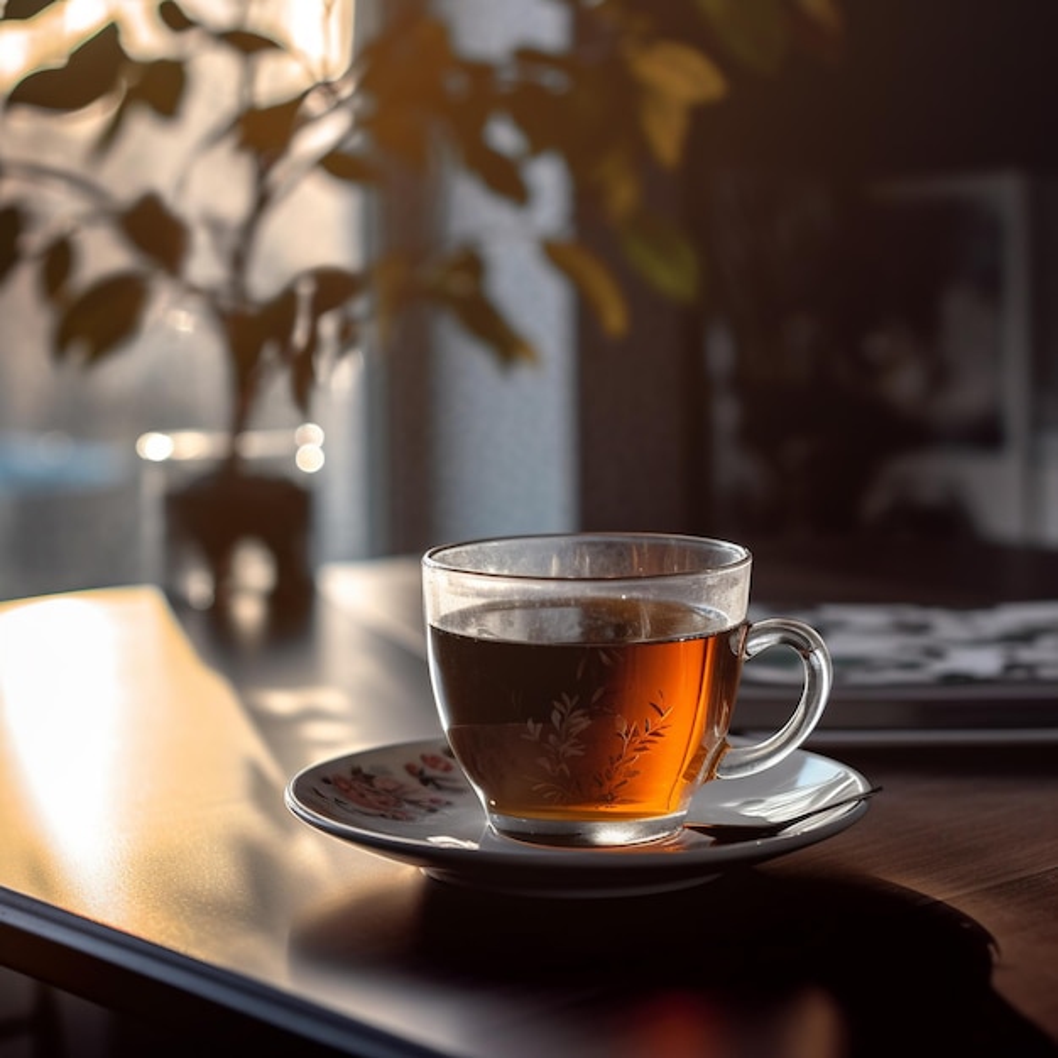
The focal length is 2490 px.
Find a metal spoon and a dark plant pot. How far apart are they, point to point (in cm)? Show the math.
Metal spoon: pixel (771, 823), depth ≈ 63.7 cm
Dark plant pot: pixel (242, 524), depth ≈ 122.2 cm
Gap across the image ≈ 21.7 cm
Depth gap = 122.2 - 63.7 = 58.5 cm
Total distance = √(gap across the image² + depth gap²) = √(21.7² + 58.5²) = 62.4 cm
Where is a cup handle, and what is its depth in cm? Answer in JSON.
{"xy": [805, 705], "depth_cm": 65.8}
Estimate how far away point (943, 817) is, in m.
0.702
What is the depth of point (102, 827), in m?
0.702
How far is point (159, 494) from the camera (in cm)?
124.0
